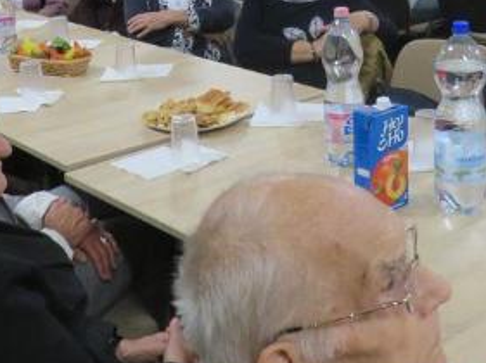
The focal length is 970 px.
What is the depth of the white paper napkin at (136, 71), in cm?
325.8
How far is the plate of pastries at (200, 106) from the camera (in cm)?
263.2
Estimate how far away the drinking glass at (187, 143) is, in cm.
235.7
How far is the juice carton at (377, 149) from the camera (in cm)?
192.1
